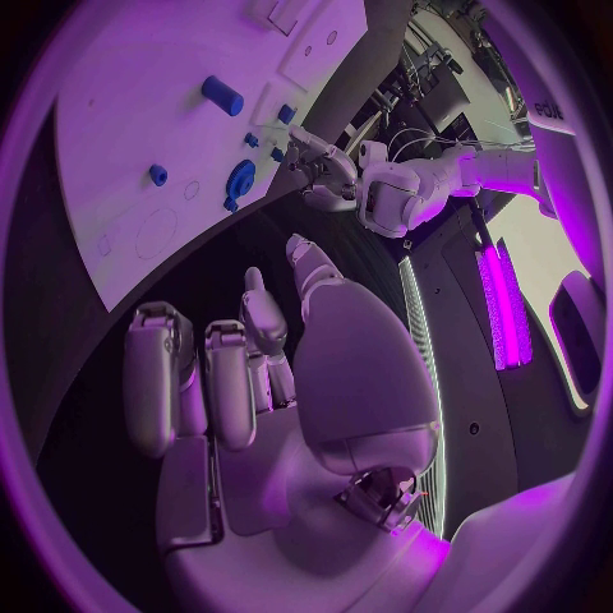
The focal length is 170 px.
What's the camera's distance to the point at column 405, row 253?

Close to 248.0 cm.

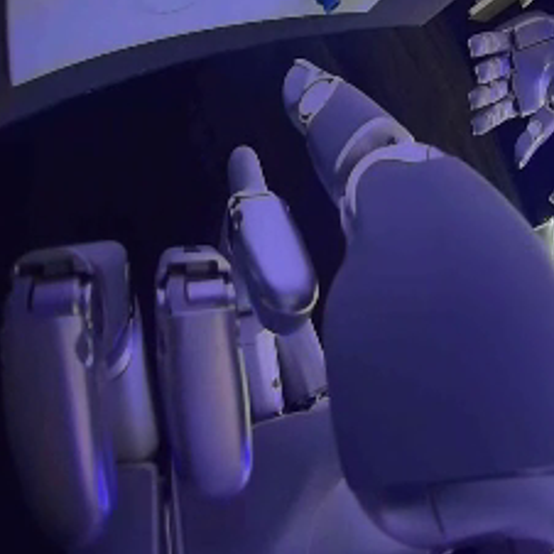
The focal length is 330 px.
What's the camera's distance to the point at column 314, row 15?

Close to 29.9 cm.

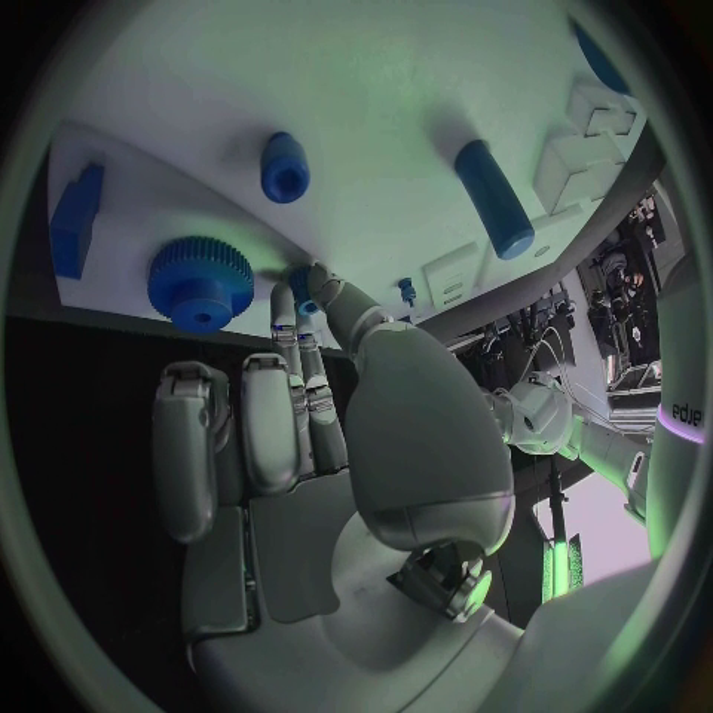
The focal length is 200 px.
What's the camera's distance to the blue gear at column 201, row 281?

Close to 8.1 cm.

